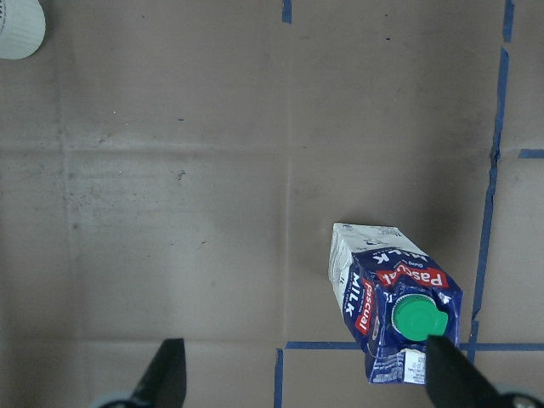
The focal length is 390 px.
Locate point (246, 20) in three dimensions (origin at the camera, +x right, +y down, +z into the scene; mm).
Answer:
(-28, -194, 413)

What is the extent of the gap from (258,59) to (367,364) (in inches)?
12.35

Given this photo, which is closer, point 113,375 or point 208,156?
point 208,156

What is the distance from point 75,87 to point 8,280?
24.2 centimetres

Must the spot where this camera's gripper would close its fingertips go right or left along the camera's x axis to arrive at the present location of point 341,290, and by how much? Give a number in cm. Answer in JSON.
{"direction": "right", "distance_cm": 5.1}

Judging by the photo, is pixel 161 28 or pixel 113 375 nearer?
pixel 161 28

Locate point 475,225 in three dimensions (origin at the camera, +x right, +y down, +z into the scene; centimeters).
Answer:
(23.4, 2.3, 45.5)

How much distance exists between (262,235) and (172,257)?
10.9 centimetres

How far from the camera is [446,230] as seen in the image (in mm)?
456

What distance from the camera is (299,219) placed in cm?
45.4

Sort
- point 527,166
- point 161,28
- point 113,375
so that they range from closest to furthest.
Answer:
point 161,28, point 527,166, point 113,375

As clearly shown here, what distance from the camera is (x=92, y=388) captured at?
49.4 centimetres

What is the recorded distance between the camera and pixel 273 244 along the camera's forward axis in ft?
1.51

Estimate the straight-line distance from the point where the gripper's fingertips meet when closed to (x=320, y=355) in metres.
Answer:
0.35

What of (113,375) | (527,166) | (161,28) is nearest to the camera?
(161,28)

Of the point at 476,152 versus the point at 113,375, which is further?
the point at 113,375

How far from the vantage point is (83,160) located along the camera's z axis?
0.44 m

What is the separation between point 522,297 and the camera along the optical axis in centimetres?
47.1

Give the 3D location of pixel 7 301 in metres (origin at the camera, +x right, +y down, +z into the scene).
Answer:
(-0.319, 0.115, 0.472)

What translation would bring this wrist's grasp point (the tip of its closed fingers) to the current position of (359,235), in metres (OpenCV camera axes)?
(0.078, -0.027, 0.251)

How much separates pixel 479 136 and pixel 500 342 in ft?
0.83

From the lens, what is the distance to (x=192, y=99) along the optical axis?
0.43m

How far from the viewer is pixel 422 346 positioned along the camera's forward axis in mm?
282

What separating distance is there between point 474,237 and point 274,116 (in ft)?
0.89

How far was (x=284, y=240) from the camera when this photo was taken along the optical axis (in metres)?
0.46

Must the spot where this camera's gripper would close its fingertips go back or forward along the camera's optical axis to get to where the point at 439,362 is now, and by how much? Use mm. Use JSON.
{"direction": "back", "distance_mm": 28}

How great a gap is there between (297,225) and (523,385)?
0.35 m
